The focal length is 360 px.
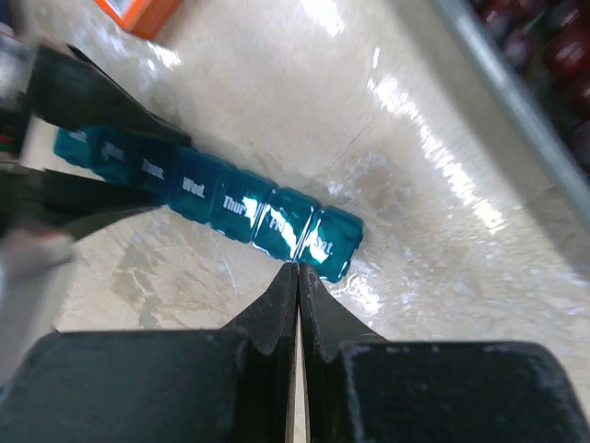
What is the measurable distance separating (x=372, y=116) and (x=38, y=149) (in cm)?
24.2

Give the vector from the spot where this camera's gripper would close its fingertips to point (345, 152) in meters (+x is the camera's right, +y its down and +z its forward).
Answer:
(0.027, -0.062, 0.067)

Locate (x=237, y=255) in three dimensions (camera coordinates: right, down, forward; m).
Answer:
(-0.044, 0.019, 0.248)

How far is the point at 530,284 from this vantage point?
0.688 feet

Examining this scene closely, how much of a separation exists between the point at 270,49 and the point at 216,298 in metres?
0.168

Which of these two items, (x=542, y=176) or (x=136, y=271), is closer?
(x=542, y=176)

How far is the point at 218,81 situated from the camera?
8.78 inches

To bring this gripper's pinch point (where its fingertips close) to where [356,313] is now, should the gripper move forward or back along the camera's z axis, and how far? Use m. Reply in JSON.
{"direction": "forward", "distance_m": 0.089}

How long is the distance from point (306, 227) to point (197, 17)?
0.143m

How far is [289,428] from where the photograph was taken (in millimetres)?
74

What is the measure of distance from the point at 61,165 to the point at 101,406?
289 millimetres

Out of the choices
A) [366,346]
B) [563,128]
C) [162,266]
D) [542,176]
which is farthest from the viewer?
[162,266]

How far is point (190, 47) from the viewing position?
0.222 m

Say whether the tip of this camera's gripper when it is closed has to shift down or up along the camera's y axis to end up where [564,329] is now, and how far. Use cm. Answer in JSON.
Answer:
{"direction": "down", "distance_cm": 4.2}

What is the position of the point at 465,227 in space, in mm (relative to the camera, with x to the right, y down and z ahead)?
(95, 0, 211)

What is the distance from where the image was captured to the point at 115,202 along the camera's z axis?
0.198 metres

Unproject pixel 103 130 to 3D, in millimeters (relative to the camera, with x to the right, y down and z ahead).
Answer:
(-122, -59, 222)

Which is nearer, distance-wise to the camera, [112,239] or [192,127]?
[192,127]

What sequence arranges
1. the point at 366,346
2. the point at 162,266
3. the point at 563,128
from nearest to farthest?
the point at 366,346
the point at 563,128
the point at 162,266

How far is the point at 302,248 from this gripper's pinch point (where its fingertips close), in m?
0.059

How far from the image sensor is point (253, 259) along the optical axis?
246 millimetres

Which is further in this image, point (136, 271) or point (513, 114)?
point (136, 271)

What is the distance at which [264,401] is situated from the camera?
0.172 feet

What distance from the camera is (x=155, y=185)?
22.1 cm

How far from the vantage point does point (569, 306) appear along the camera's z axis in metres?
0.208

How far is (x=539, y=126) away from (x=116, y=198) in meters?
0.206

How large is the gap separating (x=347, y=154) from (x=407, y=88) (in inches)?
1.93
